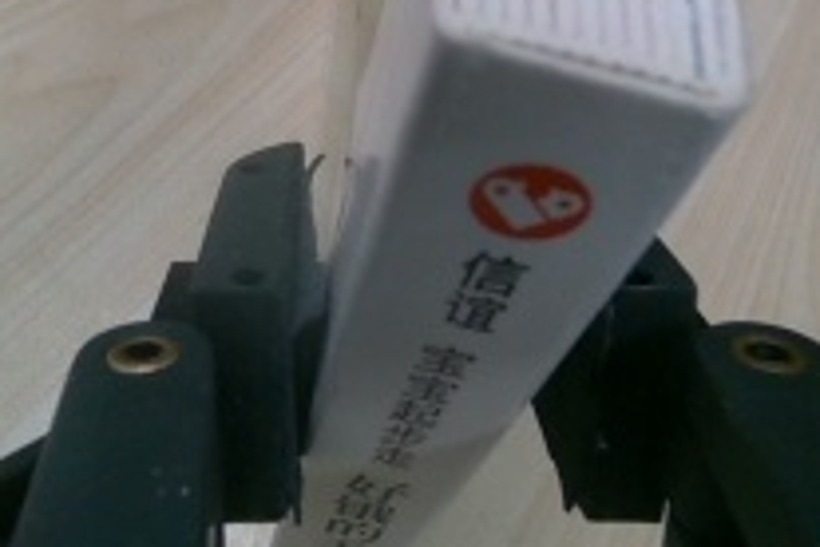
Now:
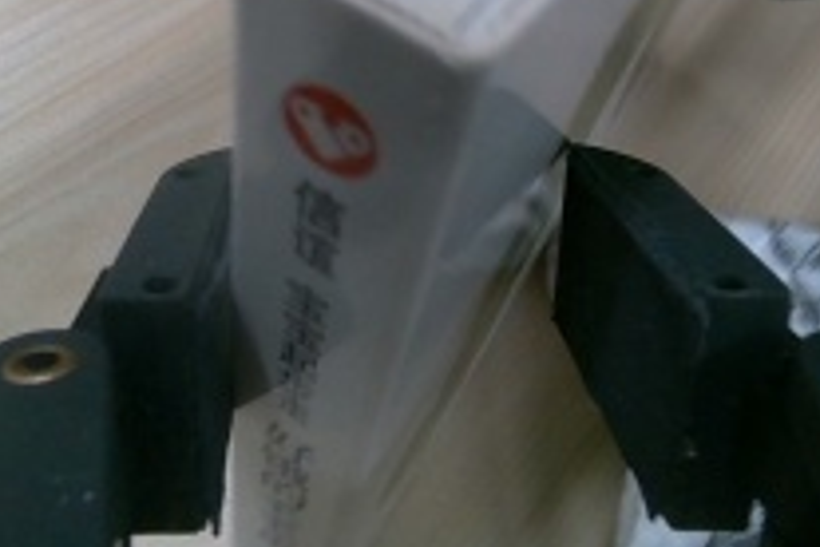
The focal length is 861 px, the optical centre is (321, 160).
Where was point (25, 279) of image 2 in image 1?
out of view
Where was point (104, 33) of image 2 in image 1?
out of view
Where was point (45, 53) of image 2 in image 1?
out of view
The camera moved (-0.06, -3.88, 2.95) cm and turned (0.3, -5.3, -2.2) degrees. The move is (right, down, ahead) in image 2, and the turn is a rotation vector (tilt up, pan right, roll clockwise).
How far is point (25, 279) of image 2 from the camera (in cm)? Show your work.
In image 1: out of view, so can't triangulate
Depth by eye ≈ 17.2 cm
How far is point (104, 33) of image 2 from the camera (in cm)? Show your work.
In image 1: out of view, so can't triangulate
Depth by eye ≈ 21.9 cm
